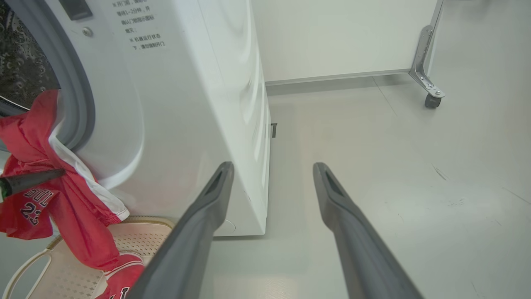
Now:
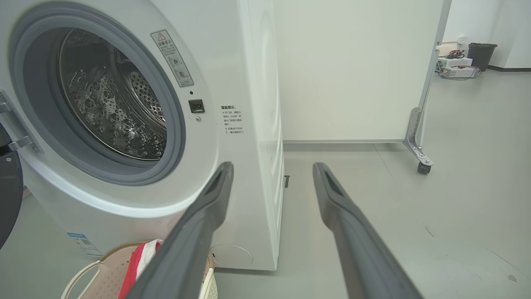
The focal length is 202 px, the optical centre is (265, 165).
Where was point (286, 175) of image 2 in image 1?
[273, 123]
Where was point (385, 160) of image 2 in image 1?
[387, 96]
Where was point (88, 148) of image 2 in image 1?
out of view
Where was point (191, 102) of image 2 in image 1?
[63, 1]
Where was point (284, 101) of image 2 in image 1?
[262, 27]
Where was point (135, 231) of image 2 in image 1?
hidden
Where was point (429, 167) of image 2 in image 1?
[439, 99]
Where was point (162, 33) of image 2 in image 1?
out of view
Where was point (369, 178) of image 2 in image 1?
[369, 118]
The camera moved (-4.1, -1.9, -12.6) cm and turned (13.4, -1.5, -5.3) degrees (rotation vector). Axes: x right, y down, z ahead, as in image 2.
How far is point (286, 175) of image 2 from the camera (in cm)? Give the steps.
In image 1: (273, 123)
Lens distortion: small
With the camera's turn undone = (273, 123) rotated by (-13.4, 1.5, 5.3) degrees = (280, 172)
Shift in x = 280 - 286 = -6 px, too small to triangulate
Estimated depth ~ 96.6 cm
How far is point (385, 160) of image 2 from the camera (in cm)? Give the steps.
In image 1: (387, 96)
Lens distortion: small
With the camera's turn undone = (387, 96) rotated by (-13.4, 1.5, 5.3) degrees = (392, 156)
Shift in x = 392 - 385 = 7 px, too small to triangulate
Estimated depth ~ 99.0 cm
